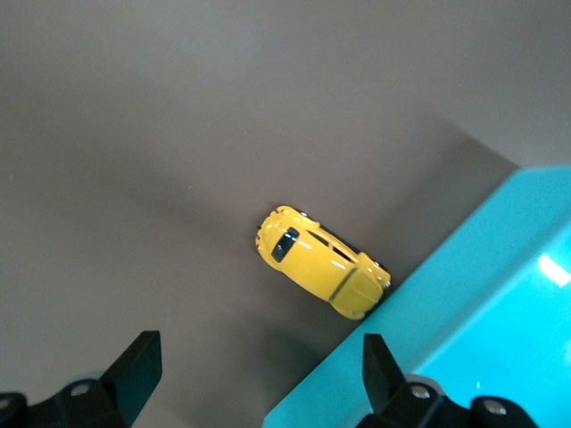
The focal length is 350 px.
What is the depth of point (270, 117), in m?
0.256
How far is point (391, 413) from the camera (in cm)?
9.5
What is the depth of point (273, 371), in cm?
29.2
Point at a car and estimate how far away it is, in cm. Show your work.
Position in the image: (321, 274)
Edge pixels: (262, 222), (378, 301)
Size in the image = √((378 - 262)² + (301 - 222)²) = 140 px
Physical size ≈ 10.7 cm
Distance = focal length × physical size / size in the image = 350 × 10.7 / 140 = 26.7 cm
